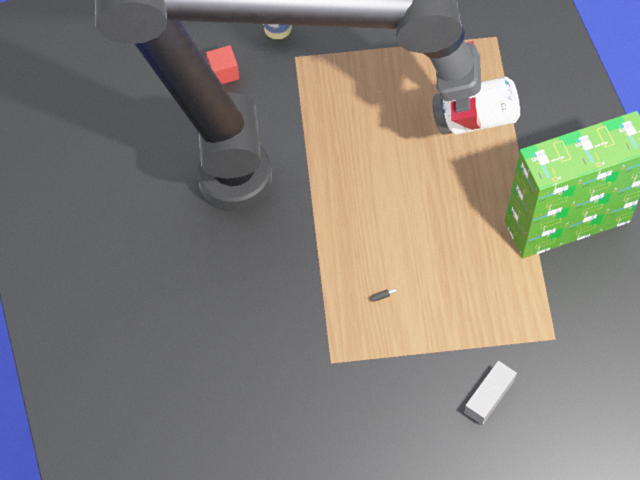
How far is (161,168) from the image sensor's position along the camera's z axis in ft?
6.800

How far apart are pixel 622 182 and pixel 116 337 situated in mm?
721

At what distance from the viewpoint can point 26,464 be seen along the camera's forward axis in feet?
8.711

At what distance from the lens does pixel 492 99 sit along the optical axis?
1909 mm

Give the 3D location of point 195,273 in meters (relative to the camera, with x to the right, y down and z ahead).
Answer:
(-0.176, 0.047, 1.996)

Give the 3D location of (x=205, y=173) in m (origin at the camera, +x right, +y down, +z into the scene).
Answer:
(-0.164, -0.095, 2.027)

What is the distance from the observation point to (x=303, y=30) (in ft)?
7.136

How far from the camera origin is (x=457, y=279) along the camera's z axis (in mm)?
1984

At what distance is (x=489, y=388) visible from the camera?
1.880 meters

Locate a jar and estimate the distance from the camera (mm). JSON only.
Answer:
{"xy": [489, 107], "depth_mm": 1911}

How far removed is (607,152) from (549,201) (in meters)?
0.098

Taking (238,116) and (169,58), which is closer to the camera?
(169,58)

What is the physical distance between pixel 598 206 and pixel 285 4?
544 millimetres

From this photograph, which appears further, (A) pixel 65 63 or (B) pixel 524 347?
(A) pixel 65 63

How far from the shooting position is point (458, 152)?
2074 mm

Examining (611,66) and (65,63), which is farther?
(611,66)

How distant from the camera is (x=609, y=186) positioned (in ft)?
6.168

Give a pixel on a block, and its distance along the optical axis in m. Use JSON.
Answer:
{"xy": [223, 64], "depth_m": 2.106}

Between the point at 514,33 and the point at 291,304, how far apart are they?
563 mm
